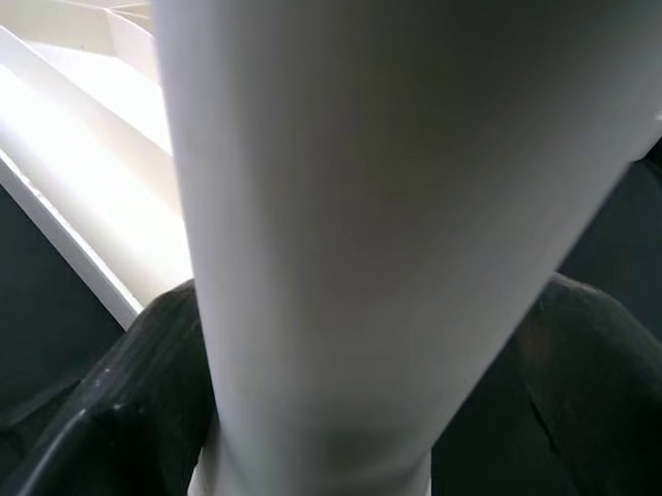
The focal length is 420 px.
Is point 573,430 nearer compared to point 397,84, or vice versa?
point 397,84

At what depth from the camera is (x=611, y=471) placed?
0.060 m

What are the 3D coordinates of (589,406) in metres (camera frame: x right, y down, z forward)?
(0.039, 0.025, 0.063)

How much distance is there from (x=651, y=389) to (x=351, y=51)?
5.9cm

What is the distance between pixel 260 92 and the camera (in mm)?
46

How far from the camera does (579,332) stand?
0.217ft

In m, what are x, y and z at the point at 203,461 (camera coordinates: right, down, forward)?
(-0.022, 0.038, 0.072)

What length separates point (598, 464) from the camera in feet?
0.204

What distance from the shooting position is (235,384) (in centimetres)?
6.0

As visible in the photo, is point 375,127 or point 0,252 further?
point 0,252

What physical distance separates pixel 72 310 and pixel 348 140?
129mm

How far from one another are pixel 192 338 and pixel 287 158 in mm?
33

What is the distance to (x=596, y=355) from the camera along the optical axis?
2.50 inches

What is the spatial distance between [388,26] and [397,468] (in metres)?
0.060

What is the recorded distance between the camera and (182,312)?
6.6cm

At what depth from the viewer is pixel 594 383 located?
0.207 ft

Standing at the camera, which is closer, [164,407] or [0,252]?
[164,407]
